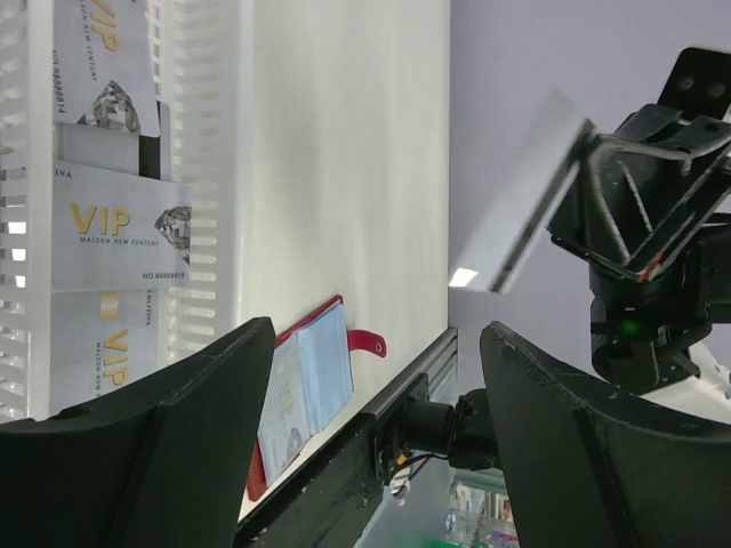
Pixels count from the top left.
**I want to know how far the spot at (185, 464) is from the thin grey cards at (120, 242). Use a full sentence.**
Between the spot at (185, 464) and the thin grey cards at (120, 242), the distance is 157 mm.

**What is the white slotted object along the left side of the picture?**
a plastic basket

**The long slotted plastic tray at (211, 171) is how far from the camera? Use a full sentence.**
The depth of the long slotted plastic tray at (211, 171) is 237 mm.

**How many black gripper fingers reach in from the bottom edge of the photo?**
There are two black gripper fingers.

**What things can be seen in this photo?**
basket, cards, red card wallet, white table, robot arm, black gripper fingers

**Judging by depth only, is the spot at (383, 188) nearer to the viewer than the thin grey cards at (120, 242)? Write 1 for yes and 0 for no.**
0

